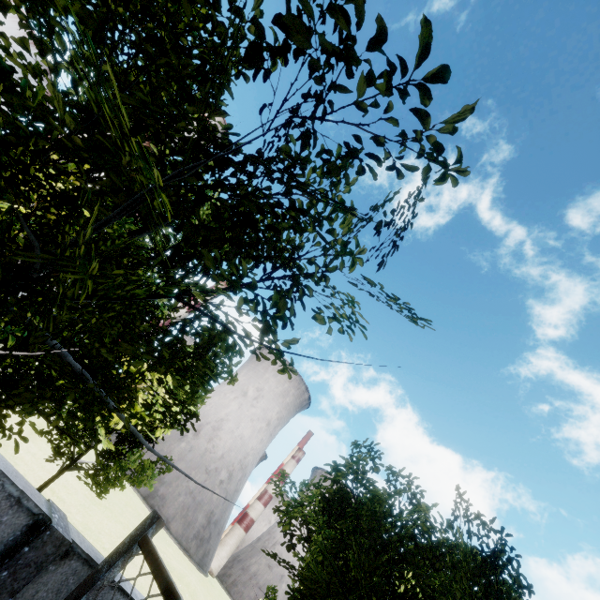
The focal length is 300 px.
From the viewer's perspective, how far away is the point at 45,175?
8.74 feet

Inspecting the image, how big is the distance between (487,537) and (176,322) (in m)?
9.38

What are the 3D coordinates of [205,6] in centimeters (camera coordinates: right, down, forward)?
(-92, -288, 294)

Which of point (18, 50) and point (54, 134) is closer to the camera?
point (54, 134)

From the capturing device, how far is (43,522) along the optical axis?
133cm

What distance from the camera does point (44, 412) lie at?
2.78 m

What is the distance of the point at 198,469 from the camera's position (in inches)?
2484

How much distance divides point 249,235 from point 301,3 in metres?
5.45

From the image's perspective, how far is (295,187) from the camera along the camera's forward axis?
129 inches

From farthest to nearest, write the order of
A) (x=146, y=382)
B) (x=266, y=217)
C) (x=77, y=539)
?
(x=266, y=217) → (x=146, y=382) → (x=77, y=539)

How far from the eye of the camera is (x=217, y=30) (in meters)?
3.12

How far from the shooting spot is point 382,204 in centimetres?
400

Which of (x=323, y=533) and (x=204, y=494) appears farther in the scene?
(x=204, y=494)

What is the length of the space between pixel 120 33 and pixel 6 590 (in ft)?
18.8

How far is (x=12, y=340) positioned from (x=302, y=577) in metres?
10.2

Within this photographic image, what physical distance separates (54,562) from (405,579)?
9.96 m

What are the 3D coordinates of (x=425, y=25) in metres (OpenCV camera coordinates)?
(0.67, -1.47, 1.61)

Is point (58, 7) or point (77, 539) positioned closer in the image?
point (77, 539)

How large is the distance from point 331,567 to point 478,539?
3.93 meters

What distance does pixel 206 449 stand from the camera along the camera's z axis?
66.4 meters

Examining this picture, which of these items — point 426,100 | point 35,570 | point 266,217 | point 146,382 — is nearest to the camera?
point 35,570

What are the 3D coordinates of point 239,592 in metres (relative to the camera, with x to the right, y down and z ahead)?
(-16.07, 77.88, 79.75)

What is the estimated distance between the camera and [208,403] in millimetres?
75688
